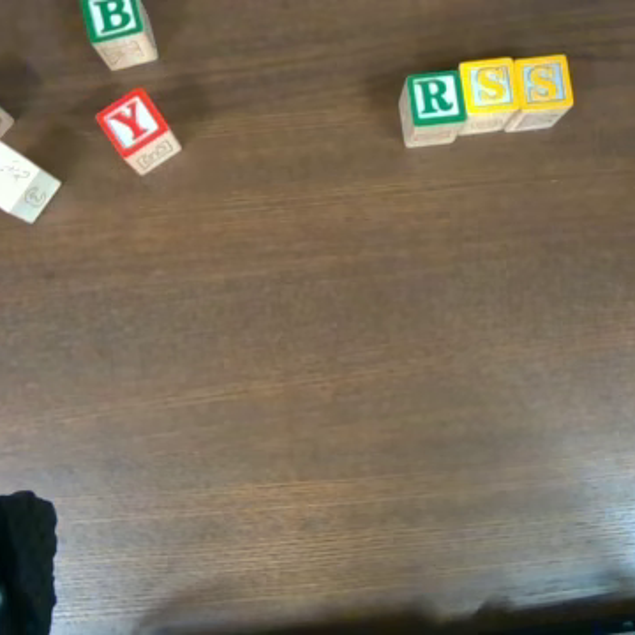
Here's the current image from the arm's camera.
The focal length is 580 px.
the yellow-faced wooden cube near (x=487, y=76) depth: 31.5 centimetres
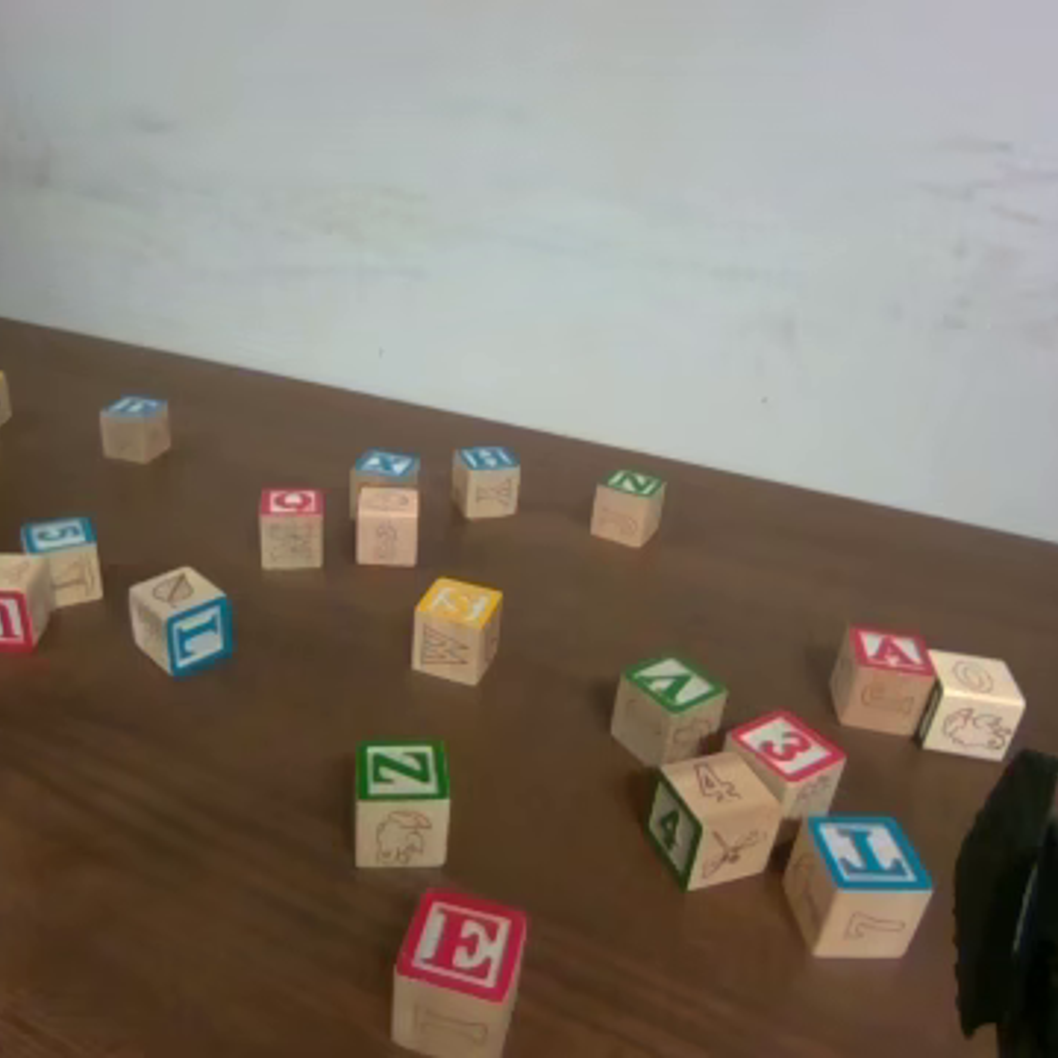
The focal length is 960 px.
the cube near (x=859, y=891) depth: 28.3 centimetres
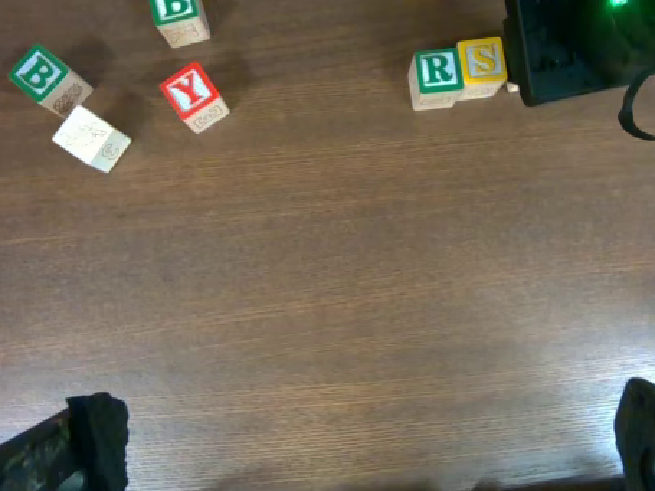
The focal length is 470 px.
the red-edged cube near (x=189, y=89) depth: 30.8 centimetres
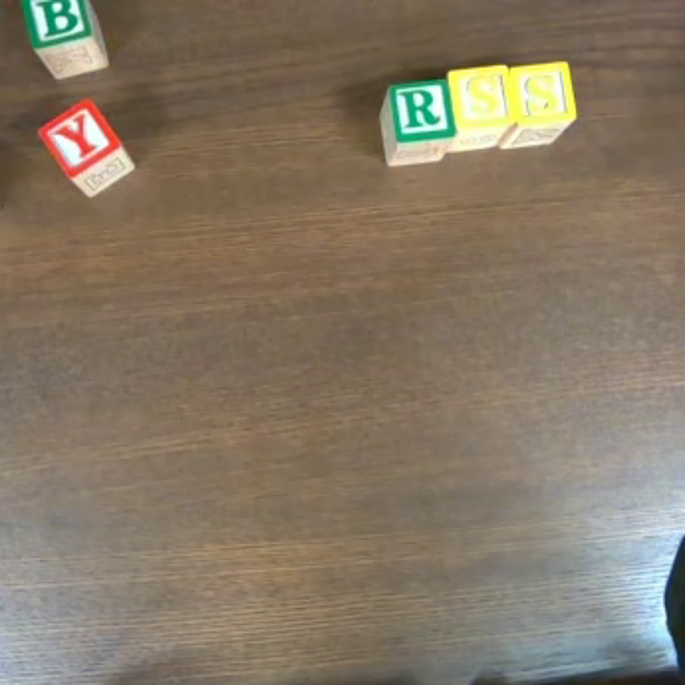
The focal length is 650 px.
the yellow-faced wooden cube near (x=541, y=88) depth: 31.6 centimetres
